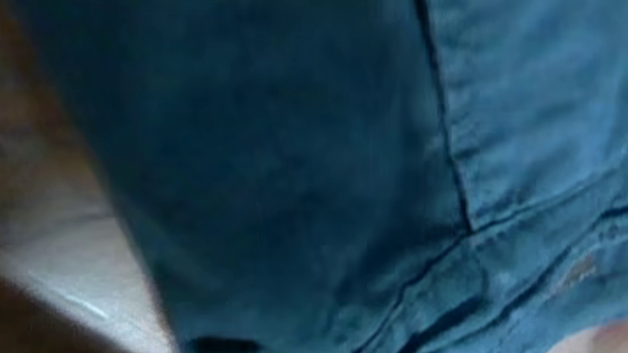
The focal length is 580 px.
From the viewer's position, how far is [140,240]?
0.279 feet

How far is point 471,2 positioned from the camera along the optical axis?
0.108 meters

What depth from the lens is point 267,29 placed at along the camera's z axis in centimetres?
8.7

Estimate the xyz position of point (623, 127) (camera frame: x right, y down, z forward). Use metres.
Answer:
(0.086, -0.014, 0.153)

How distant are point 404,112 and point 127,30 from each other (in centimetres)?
5.1

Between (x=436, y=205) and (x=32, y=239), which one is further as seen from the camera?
(x=436, y=205)

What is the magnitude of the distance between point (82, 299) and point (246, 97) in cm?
3.7

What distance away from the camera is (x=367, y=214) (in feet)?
0.352

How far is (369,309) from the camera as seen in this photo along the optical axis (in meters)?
0.115

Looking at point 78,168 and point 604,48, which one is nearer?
point 78,168

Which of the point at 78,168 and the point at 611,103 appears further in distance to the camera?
the point at 611,103

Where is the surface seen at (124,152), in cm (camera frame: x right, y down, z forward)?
(-2.5, -0.3, 8.0)

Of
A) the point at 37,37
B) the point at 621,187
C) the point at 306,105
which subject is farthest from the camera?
the point at 621,187

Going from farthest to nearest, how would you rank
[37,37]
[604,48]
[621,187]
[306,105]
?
[621,187] → [604,48] → [306,105] → [37,37]

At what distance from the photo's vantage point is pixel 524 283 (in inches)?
5.62

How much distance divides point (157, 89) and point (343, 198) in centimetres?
3.8

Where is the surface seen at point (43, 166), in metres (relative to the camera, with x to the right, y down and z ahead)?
(-0.033, -0.001, 0.074)

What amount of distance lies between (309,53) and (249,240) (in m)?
0.032

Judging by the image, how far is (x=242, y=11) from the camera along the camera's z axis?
0.274 feet

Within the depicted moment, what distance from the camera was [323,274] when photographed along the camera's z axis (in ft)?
0.349

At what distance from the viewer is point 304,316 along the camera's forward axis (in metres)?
0.107

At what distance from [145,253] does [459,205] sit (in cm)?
6.6
